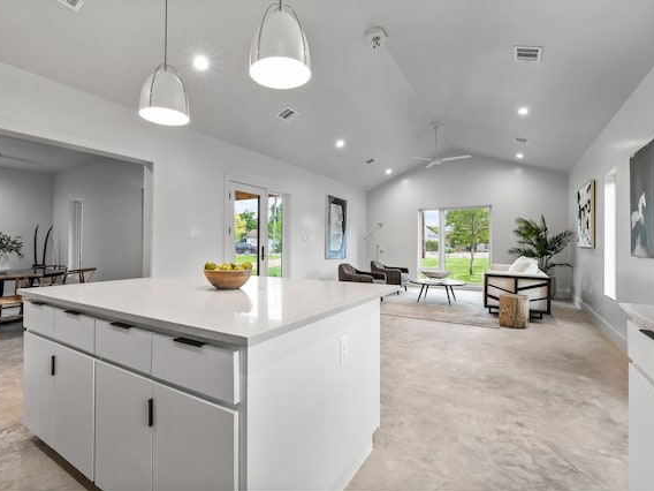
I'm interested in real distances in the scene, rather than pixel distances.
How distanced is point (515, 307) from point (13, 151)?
8.01 metres

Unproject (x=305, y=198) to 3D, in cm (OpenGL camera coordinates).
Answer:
(-44, 94, -680)

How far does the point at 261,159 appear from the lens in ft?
18.2

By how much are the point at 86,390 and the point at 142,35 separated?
107 inches

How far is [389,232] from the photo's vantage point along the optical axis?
9.15 metres

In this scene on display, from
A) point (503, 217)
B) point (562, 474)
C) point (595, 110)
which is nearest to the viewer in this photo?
point (562, 474)

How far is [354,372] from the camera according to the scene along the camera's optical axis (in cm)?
164

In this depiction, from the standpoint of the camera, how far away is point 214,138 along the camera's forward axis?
4640 mm

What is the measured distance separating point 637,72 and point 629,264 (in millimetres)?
1797

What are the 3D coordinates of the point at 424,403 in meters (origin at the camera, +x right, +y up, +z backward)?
(0.68, -1.11, -2.40)

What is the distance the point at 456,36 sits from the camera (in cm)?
329

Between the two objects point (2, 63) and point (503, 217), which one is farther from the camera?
point (503, 217)

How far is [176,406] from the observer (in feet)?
3.64

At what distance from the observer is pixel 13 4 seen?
2.23 meters

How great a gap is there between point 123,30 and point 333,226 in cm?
565

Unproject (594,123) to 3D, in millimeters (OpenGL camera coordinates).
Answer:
(3419, 1557, -4452)

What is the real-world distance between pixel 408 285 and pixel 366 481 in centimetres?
742

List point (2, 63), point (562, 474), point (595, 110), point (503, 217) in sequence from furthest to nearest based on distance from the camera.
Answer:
1. point (503, 217)
2. point (595, 110)
3. point (2, 63)
4. point (562, 474)

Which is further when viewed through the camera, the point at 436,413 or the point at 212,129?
the point at 212,129

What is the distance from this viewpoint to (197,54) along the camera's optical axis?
310 cm

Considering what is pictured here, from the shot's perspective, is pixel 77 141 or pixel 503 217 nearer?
pixel 77 141

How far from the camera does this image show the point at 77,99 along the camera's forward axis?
3151 millimetres

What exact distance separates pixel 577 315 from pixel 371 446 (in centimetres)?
517
